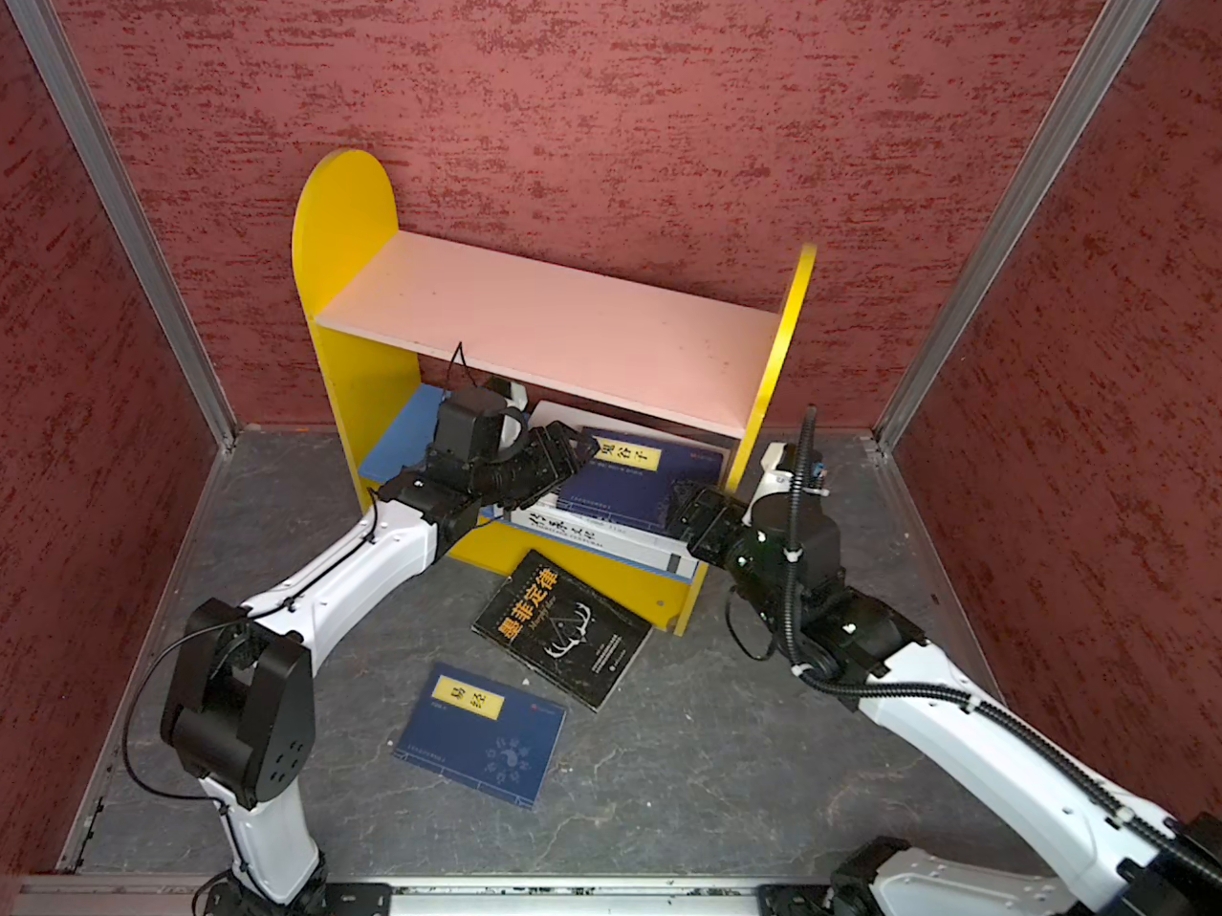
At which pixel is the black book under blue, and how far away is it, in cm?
(581, 635), 96.4 cm
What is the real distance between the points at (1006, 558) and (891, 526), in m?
0.182
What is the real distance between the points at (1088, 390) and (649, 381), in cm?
56.7
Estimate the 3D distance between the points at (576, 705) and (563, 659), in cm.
6.2
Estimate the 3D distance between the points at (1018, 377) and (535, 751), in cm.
83.6
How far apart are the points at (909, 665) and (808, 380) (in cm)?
77.8
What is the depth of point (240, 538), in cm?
110.2
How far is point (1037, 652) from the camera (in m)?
0.919
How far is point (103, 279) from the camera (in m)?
0.932
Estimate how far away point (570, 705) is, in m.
0.919
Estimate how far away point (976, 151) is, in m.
0.910
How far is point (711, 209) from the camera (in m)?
0.960
